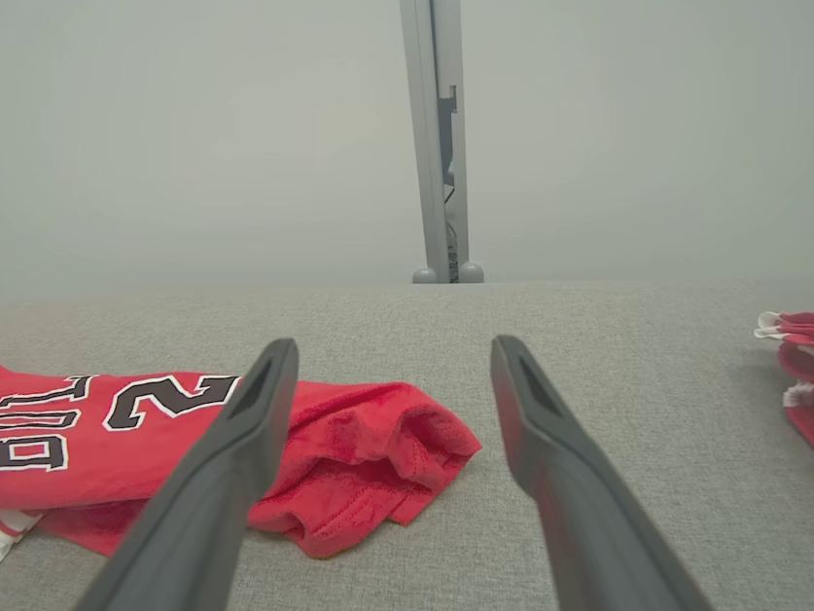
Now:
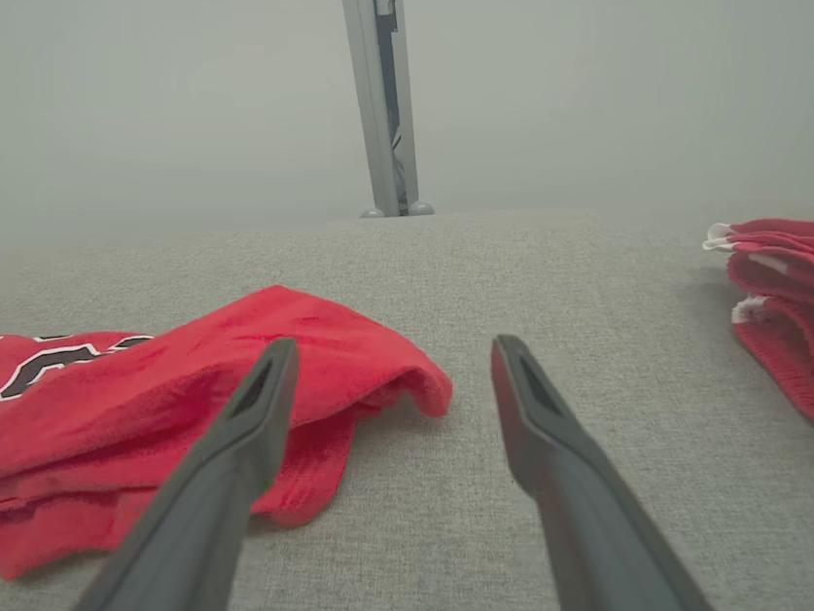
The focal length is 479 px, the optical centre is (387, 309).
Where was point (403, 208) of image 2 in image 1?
[453, 269]
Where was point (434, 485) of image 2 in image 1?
[516, 546]
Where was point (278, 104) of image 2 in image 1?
[344, 173]
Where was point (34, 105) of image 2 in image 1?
[125, 168]
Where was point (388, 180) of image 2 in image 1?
[441, 239]
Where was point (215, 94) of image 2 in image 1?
[287, 163]
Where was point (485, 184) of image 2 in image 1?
[534, 248]
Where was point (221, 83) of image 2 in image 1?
[293, 153]
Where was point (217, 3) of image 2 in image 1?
[296, 85]
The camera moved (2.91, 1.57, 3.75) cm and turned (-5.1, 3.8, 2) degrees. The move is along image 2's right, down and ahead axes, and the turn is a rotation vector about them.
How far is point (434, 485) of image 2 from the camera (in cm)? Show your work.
Same point in image 1: (516, 546)
Lens distortion: small
Without the rotation = (516, 546) rotated by (5.1, -3.8, -2) degrees = (485, 488)
Parallax in x = 485 - 434 = 51 px
Pixels from centre = 485 - 387 = 98 px
Depth = (focal length * move right - pixels from centre * move ahead) / parallax = (479 * 2.91 - 98 * 3.75) / 51 = (1393.89 - 367.5) / 51 = 1026.39 / 51 = 20.1 cm
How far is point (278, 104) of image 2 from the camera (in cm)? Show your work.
Same point in image 1: (344, 173)
Lens distortion: small
Without the rotation = (344, 173) rotated by (5.1, -3.8, -2) degrees = (304, 126)
Parallax in x = 304 - 278 = 26 px
Pixels from centre = 304 - 387 = -83 px
Depth = (focal length * move right - pixels from centre * move ahead) / parallax = (479 * 2.91 - (-83) * 3.75) / 26 = (1393.89 - (-311.25)) / 26 = 1705.14 / 26 = 65.6 cm
